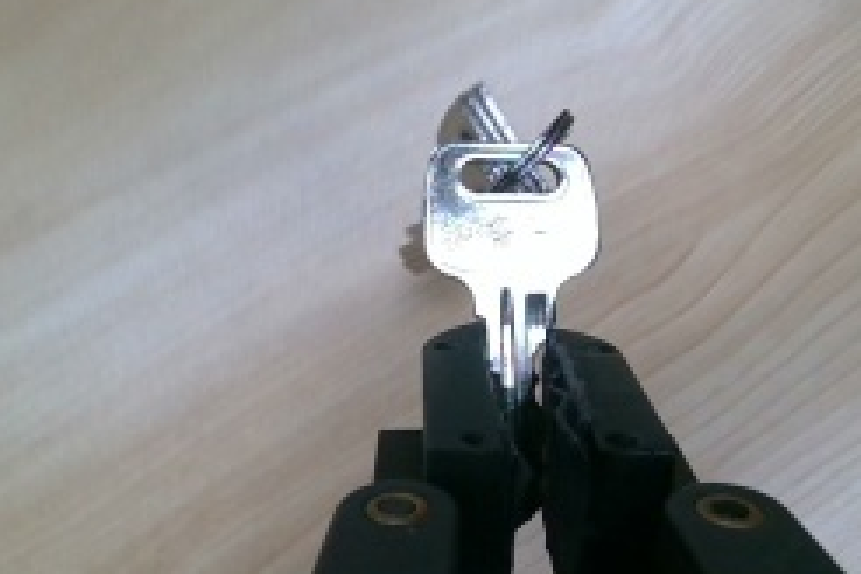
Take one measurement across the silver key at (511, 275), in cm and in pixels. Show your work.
True size ≈ 4.4 cm
Edge pixels: (511, 145), (511, 407)
Apparent size = 407 - 145 = 262 px
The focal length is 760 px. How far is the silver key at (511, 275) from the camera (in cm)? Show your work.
Distance = focal length * true size / apparent size = 760 * 4.4 / 262 = 12.8 cm
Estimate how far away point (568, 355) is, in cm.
11.2
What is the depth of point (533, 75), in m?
0.186
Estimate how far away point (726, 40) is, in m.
0.188
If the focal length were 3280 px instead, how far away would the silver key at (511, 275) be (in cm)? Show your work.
Distance = focal length * true size / apparent size = 3280 * 4.4 / 262 = 55.1 cm
